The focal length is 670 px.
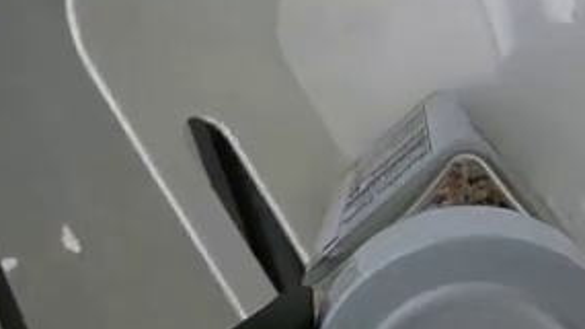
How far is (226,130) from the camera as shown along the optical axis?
0.630 ft

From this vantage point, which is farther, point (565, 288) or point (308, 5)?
point (308, 5)

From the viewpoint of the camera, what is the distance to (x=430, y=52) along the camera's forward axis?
195 mm

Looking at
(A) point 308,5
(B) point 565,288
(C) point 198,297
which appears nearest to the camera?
(B) point 565,288

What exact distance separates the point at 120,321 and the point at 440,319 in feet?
4.519

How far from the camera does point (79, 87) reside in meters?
1.313

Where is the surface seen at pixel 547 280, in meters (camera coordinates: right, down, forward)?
(0.033, 0.015, 0.082)

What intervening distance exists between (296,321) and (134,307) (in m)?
1.335

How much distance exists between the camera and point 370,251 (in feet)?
0.303

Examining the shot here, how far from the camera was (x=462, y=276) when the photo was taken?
0.084m

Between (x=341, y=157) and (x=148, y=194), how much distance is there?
1.120 m

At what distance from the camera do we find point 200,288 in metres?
1.286

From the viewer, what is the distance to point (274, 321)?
3.45 inches

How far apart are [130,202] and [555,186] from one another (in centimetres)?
119.2

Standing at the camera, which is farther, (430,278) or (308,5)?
(308,5)

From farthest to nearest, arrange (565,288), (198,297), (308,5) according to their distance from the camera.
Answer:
(198,297), (308,5), (565,288)

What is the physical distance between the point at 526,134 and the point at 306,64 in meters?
0.071

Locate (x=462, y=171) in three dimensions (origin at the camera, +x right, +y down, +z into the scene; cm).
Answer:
(3.0, 0.1, 11.3)

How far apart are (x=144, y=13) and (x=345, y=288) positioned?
111 mm

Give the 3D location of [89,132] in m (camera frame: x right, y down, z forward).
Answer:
(-0.369, -0.057, 1.322)

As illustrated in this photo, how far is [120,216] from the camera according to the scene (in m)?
1.332

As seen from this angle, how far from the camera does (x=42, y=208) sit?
1407 millimetres

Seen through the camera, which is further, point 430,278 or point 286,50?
point 286,50
